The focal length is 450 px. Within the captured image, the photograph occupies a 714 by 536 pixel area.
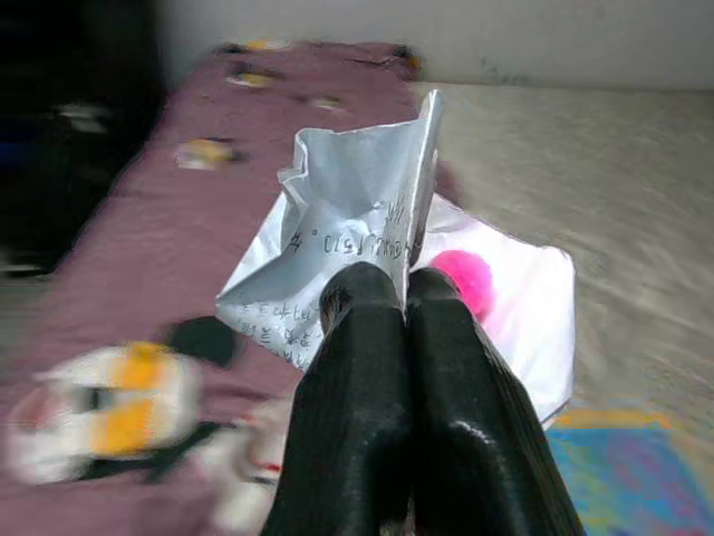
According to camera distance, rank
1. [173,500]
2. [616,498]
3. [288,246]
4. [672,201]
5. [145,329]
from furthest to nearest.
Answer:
[672,201] > [145,329] > [616,498] > [173,500] > [288,246]

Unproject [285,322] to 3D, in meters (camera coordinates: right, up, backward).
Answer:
(-0.020, -0.017, -0.132)

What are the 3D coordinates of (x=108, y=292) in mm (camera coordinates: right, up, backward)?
(-332, -37, -614)

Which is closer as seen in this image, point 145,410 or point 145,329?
point 145,410

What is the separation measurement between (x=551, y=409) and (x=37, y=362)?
591mm

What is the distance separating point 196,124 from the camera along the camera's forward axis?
3.288 ft

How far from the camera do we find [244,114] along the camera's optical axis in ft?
3.437

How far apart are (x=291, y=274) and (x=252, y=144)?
874 mm

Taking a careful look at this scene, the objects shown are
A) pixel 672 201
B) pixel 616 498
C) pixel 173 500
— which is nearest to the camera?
pixel 173 500

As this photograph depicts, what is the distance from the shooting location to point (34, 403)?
0.480 m

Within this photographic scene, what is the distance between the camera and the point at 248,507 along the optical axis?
14.19 inches

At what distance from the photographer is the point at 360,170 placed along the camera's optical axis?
12.8 cm

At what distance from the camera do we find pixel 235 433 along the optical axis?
38.9 cm

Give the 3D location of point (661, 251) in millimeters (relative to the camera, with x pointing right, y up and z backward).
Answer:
(517, 21, -769)

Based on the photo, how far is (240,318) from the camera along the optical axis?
0.130m

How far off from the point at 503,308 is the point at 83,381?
1.704ft

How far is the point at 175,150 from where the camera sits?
0.929 metres

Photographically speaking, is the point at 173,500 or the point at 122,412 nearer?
the point at 173,500

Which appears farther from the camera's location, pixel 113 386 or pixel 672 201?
pixel 672 201

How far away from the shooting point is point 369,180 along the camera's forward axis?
0.131 metres

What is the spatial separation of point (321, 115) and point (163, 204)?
1.448ft

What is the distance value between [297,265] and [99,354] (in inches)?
19.51

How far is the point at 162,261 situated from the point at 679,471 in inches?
26.85
